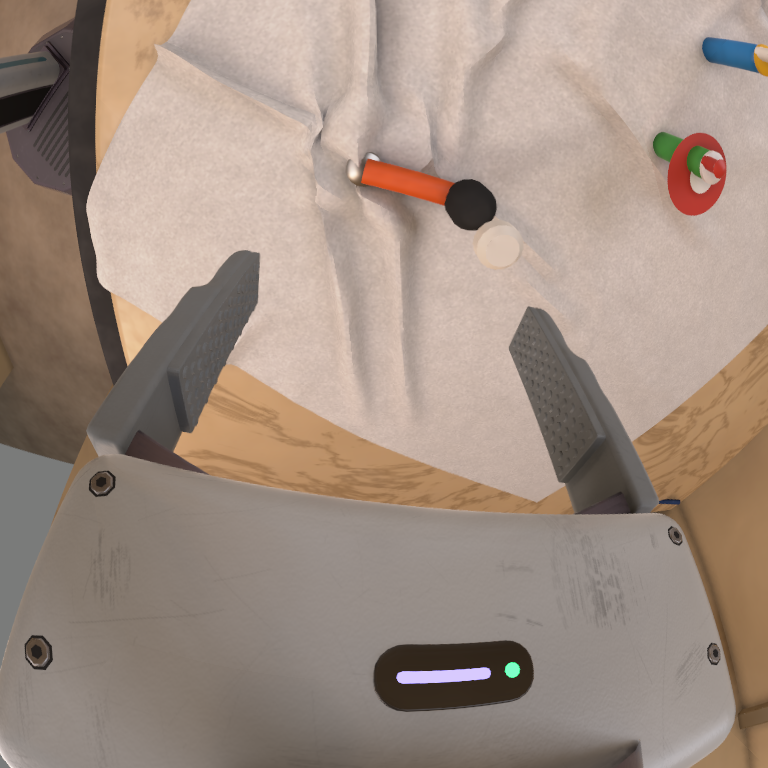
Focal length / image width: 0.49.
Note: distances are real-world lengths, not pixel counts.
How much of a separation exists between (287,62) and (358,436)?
44.1cm

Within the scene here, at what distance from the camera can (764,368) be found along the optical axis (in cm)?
48.1

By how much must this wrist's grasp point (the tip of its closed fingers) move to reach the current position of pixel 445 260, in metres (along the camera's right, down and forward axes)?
(0.053, -0.082, 0.192)

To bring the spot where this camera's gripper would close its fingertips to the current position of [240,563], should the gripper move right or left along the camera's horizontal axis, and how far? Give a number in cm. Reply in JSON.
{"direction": "left", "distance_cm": 2.0}

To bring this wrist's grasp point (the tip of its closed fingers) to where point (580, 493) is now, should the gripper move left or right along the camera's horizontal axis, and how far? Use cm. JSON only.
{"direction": "right", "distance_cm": 5.3}

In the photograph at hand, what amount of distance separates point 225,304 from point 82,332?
1780mm

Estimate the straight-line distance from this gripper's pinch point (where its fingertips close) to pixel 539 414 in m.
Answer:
0.07

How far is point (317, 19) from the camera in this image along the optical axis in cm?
17.8

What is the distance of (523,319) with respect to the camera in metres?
0.14

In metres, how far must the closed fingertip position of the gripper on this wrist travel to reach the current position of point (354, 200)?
0.18

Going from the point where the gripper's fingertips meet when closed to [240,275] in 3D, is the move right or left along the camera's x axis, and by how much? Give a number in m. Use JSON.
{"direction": "left", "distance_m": 0.050}

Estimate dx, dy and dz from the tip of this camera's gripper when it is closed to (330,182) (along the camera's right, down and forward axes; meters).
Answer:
(-0.045, -0.124, 0.121)

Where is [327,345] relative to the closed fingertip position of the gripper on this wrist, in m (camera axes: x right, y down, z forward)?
(-0.064, -0.009, 0.255)

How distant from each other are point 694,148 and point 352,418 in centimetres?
46.8

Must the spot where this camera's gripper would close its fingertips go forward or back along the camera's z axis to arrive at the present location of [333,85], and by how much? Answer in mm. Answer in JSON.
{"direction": "forward", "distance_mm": 75}

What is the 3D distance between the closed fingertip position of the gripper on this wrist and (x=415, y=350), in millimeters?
266

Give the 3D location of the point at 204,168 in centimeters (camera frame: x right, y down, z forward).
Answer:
(-14.8, -17.7, 25.4)

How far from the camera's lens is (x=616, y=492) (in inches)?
3.23

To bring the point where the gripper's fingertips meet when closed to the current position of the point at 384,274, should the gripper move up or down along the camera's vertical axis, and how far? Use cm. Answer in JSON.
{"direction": "up", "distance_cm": 6.9}

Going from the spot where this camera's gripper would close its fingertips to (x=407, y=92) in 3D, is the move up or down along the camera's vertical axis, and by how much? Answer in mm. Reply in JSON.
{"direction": "up", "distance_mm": 183}
